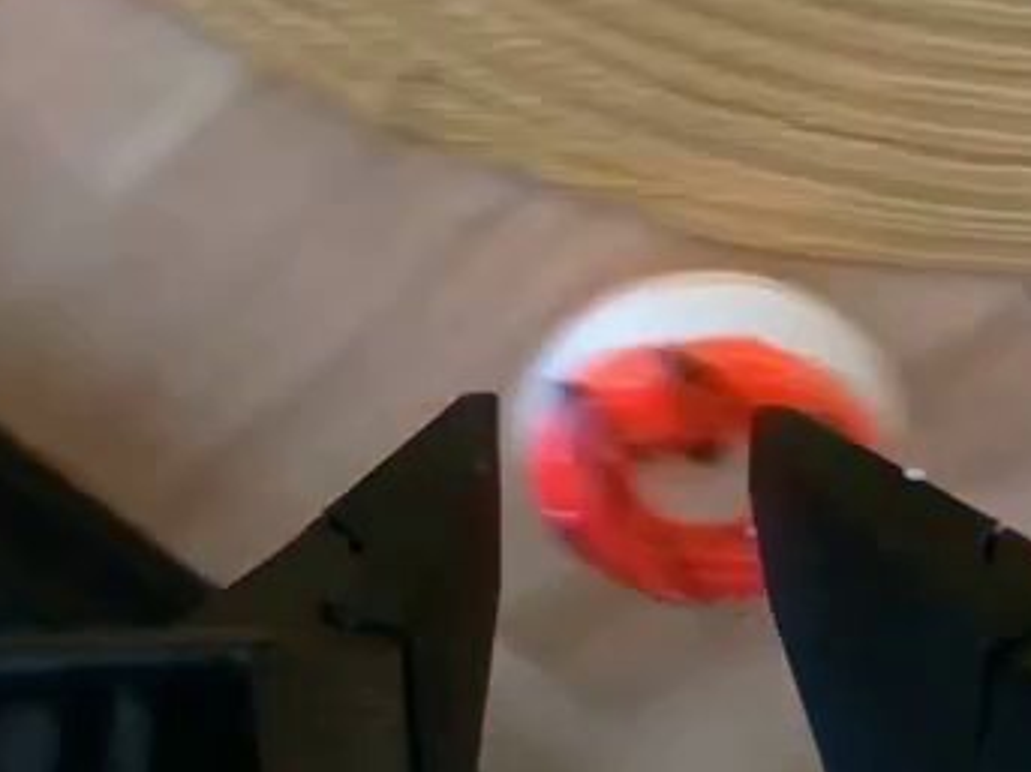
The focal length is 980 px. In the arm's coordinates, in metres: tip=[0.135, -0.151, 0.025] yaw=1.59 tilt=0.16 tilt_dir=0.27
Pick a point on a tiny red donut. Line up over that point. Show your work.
Tiny red donut: pixel (656, 401)
Where the gripper would land: (614, 311)
Gap right in the image ≈ 0.005 m
Gap up in the image ≈ -0.010 m
Image right, in the arm's axes = (cos(yaw), sin(yaw)) = (cos(1.59), sin(1.59)) = (-0.019, 1.000)
Image up, in the arm's axes = (-sin(yaw), cos(yaw)) = (-1.000, -0.019)
Move = gap right * image right + gap up * image up = 0.005 * (-0.019, 1.000) + (-0.010) * (-1.000, -0.019) = (0.010, 0.005) m
New position = tip + move = (0.135, -0.151) + (0.010, 0.005) = (0.145, -0.146) m
Length of the move = sqrt(0.010^2 + 0.005^2) = 0.011 m
Lined up already (within 0.02 m)? 0.011 < 0.02, so yes
